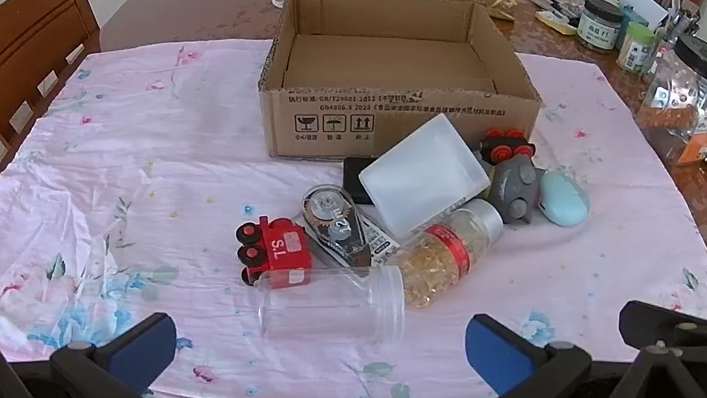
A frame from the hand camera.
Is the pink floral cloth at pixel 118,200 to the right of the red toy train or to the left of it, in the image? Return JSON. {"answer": "left"}
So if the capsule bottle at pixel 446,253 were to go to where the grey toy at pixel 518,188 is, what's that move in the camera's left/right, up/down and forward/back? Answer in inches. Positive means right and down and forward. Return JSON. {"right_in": 3.0, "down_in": -1.9, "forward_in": 1.7}
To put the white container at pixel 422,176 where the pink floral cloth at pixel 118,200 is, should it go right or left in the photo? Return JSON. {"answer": "left"}
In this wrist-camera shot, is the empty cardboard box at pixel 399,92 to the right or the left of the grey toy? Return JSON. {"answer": "left"}
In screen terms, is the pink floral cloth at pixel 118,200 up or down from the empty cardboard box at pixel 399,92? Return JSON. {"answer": "down"}
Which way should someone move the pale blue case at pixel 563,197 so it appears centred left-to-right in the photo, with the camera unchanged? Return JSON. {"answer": "left"}
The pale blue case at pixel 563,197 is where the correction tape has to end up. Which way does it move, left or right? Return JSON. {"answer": "right"}
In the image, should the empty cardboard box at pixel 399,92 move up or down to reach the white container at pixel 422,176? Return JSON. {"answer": "down"}
